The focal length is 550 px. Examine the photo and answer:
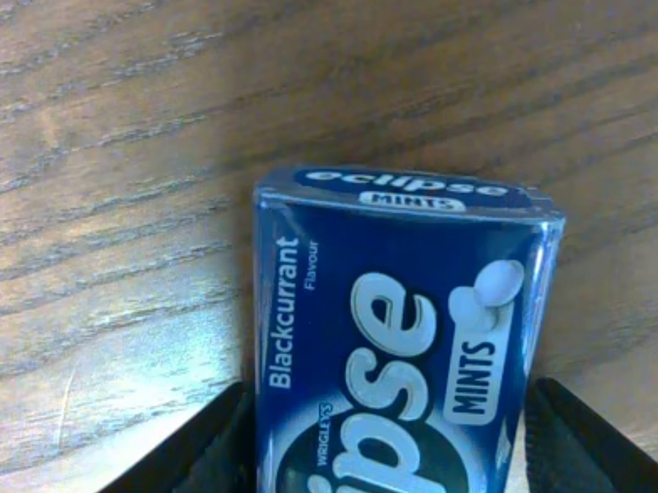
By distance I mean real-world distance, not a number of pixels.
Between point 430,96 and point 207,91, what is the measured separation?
3.5 centimetres

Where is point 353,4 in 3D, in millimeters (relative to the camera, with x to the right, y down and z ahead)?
(4, -36, 79)

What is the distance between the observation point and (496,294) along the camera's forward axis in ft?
0.212

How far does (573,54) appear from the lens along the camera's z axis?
0.077m

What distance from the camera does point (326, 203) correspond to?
0.213ft

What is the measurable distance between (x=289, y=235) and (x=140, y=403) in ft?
0.186

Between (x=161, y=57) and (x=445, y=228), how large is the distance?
53 millimetres

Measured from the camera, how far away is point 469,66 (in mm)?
79

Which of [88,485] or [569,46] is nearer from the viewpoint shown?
[569,46]

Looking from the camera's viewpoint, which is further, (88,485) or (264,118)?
(88,485)

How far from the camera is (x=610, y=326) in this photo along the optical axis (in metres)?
0.089

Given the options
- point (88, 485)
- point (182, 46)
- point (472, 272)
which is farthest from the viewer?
point (88, 485)

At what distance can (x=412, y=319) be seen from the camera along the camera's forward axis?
2.63 inches

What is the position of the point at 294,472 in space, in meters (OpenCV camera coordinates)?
(-0.004, 0.030, 0.076)

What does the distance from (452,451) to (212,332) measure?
4.7 cm

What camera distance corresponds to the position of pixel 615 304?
87 millimetres

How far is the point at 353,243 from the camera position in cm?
6.5

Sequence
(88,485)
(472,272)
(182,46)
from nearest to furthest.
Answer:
(472,272)
(182,46)
(88,485)

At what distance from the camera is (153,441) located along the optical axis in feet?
0.351

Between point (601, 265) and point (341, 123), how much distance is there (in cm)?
4.9

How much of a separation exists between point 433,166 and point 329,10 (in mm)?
28

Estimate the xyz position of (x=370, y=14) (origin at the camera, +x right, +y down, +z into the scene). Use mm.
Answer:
(6, -34, 79)
